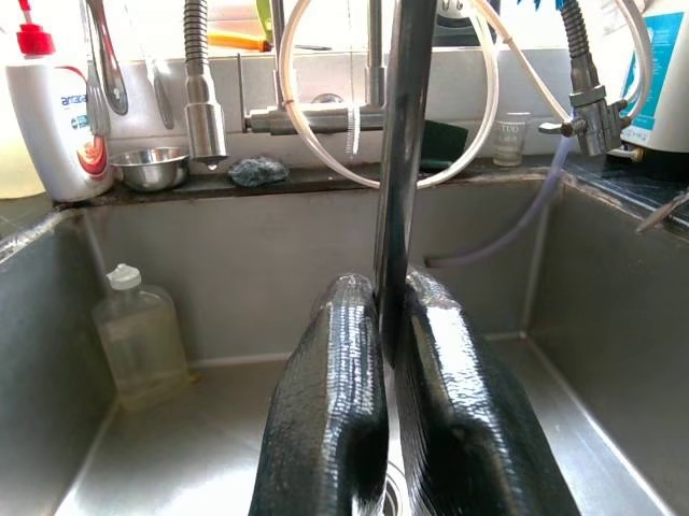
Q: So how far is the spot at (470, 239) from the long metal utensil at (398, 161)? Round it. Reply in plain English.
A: About 18 inches apart.
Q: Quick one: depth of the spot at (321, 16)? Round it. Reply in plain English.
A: I'd say 18 inches.
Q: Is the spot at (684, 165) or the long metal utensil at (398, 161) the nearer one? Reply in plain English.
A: It looks like the long metal utensil at (398, 161) is nearer.
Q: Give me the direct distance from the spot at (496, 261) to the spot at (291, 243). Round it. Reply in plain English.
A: My estimate is 10 inches.
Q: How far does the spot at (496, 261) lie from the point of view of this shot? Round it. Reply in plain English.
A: Depth: 21 inches.
